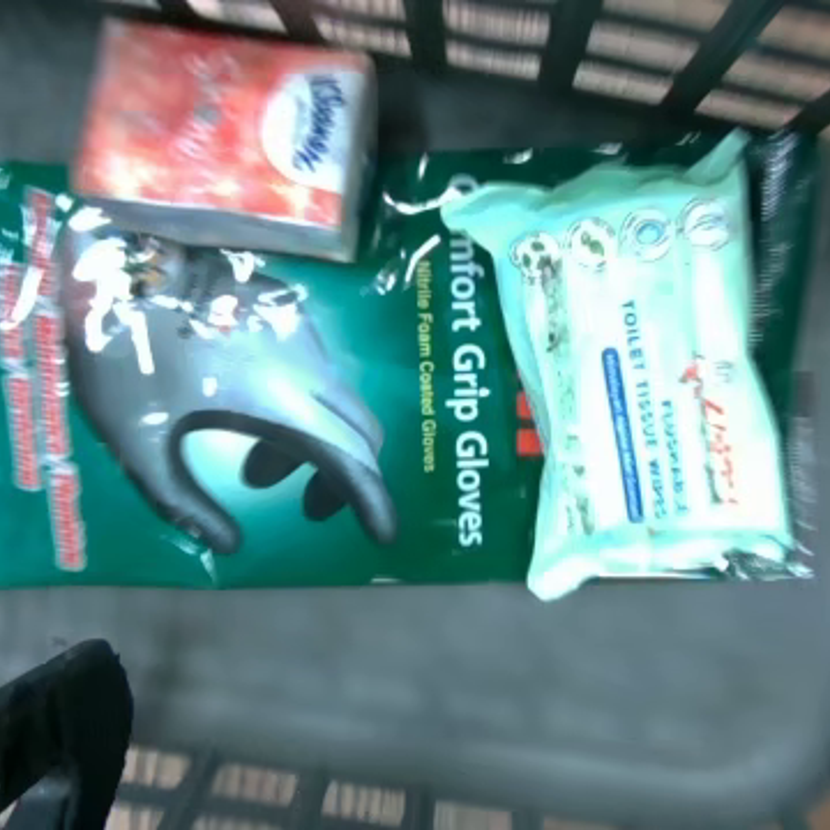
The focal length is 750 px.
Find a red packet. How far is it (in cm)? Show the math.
Location: (229, 127)
Endpoints: (85, 122), (368, 161)
Apparent size = sqrt((368 - 85)^2 + (161 - 122)^2) = 286 px
Real size: about 7.5 cm
Depth = focal length * real size / apparent size = 750 * 7.5 / 286 = 19.7 cm
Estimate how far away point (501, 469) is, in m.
0.238
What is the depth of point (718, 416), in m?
0.204
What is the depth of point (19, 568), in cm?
24.0
